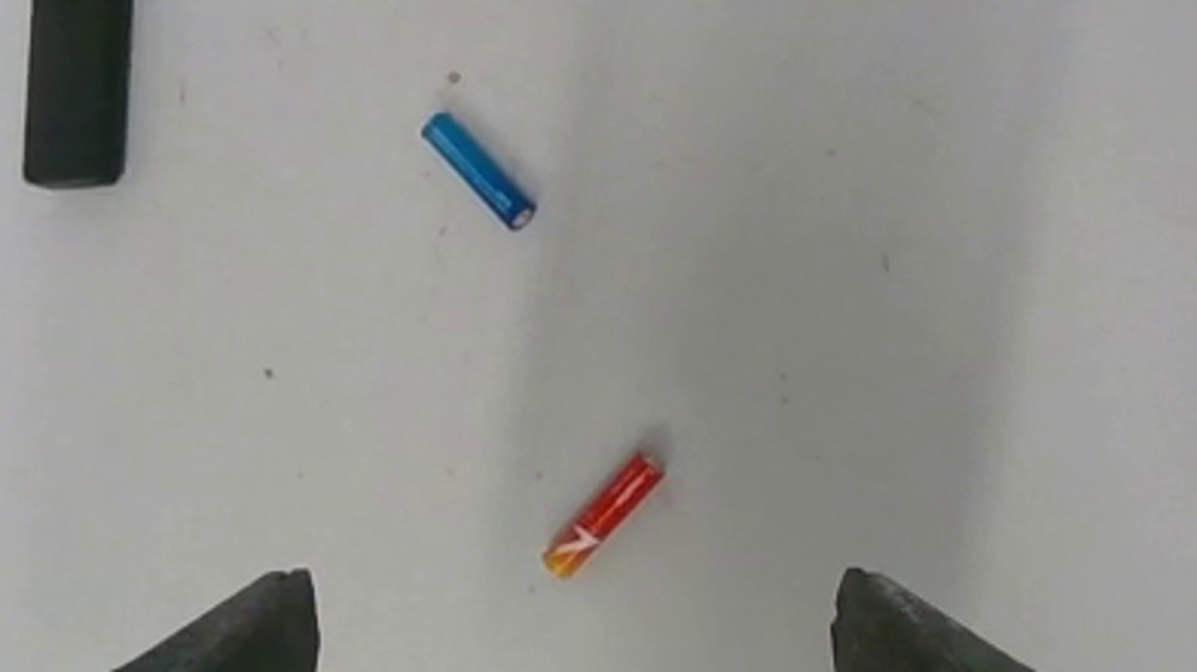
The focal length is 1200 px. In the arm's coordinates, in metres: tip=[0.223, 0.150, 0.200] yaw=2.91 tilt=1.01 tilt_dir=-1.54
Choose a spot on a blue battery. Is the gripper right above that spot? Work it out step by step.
Blue battery: at (462, 151)
Spot straight below the gripper: (852, 568)
Offset right in the image ≈ -0.108 m
Offset up in the image ≈ 0.123 m
Image right, in the arm's axes = (cos(yaw), sin(yaw)) = (cos(2.91), sin(2.91)) = (-0.973, 0.230)
Image up, in the arm's axes = (-sin(yaw), cos(yaw)) = (-0.230, -0.973)
Move = offset right × image right + offset up × image up = -0.108 × (-0.973, 0.230) + 0.123 × (-0.230, -0.973) = (0.077, -0.145) m
Goal = tip + move = (0.223, 0.150) + (0.077, -0.145) = (0.300, 0.005) m
Distance to move = √(0.077² + (-0.145)²) = 0.164 m
Lined up (within 0.02 m)? 0.164 ≥ 0.02, so no
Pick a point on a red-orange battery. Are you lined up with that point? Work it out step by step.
Red-orange battery: at (639, 478)
Spot straight below the gripper: (852, 568)
Offset right in the image ≈ -0.056 m
Offset up in the image ≈ 0.026 m
Image right, in the arm's axes = (cos(yaw), sin(yaw)) = (cos(2.91), sin(2.91)) = (-0.973, 0.230)
Image up, in the arm's axes = (-sin(yaw), cos(yaw)) = (-0.230, -0.973)
Move = offset right × image right + offset up × image up = -0.056 × (-0.973, 0.230) + 0.026 × (-0.230, -0.973) = (0.049, -0.038) m
Goal = tip + move = (0.223, 0.150) + (0.049, -0.038) = (0.272, 0.112) m
Distance to move = √(0.049² + (-0.038)²) = 0.062 m
Lined up (within 0.02 m)? 0.062 ≥ 0.02, so no
